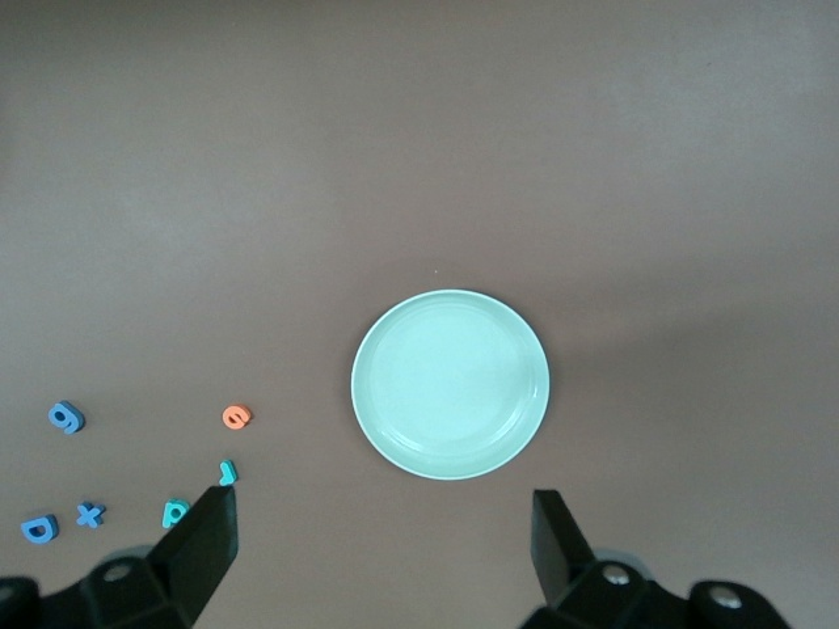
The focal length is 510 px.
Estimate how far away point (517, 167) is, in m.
0.493
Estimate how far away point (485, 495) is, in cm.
55.5
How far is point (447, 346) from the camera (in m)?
0.521
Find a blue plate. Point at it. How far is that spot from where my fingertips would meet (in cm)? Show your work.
Where the fingertips would meet: at (389, 501), depth: about 16.4 cm
Blue plate: at (450, 370), depth: about 52.6 cm
Ahead = object depth - fingertip depth = 52.6 - 16.4 = 36.2 cm
Right of the fingertips: about 3.9 cm
Down from the fingertips: about -0.4 cm
Total distance = sqrt(ahead^2 + right^2 + down^2) = sqrt(36.2^2 + 3.9^2 + (-0.4)^2) = 36.4 cm
